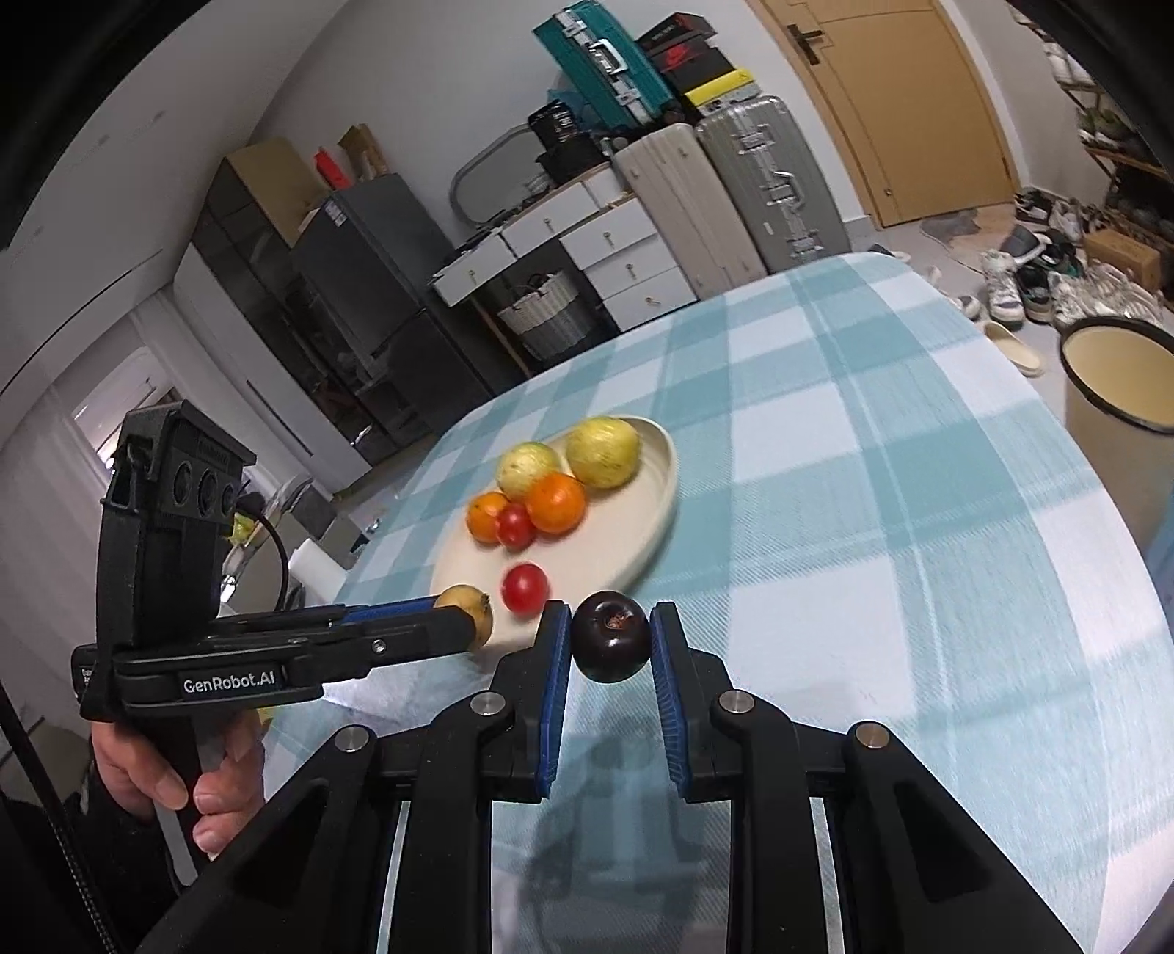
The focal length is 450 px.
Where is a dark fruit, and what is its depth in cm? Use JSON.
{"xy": [609, 627], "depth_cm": 11.3}
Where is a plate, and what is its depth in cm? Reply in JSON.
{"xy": [609, 548], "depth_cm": 26.9}
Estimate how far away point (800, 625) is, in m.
0.171
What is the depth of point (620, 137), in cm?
121.4
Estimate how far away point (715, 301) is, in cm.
48.3
